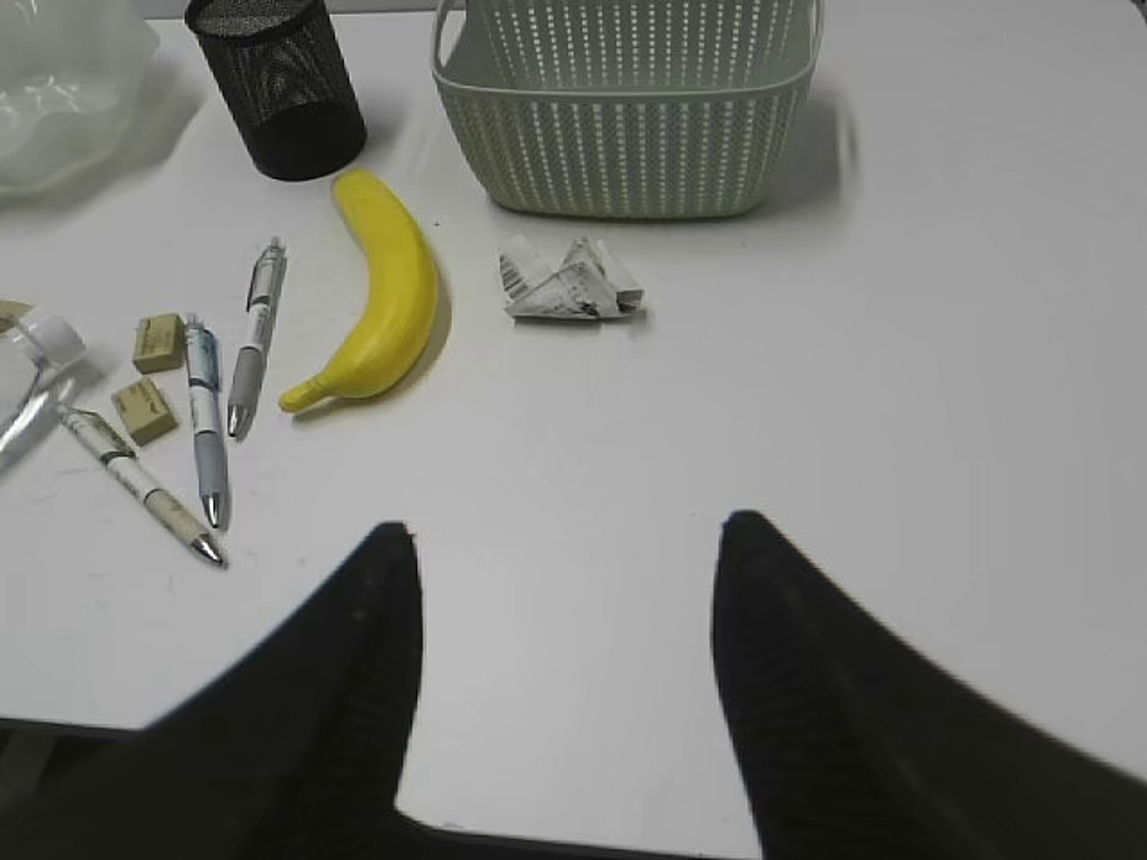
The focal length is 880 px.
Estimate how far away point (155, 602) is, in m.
0.387
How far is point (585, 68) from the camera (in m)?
0.583
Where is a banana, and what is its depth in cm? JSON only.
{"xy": [388, 339], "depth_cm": 43.5}
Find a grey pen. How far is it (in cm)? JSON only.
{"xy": [269, 273], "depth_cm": 50.9}
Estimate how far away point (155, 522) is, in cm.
41.3
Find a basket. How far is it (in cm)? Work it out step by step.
Position in the image: (595, 108)
Edge pixels: (445, 109), (800, 109)
Size in pixels = 800 - 445 = 355 px
Real size ≈ 18.6 cm
Depth = focal length * real size / size in pixels = 880 * 18.6 / 355 = 46.1 cm
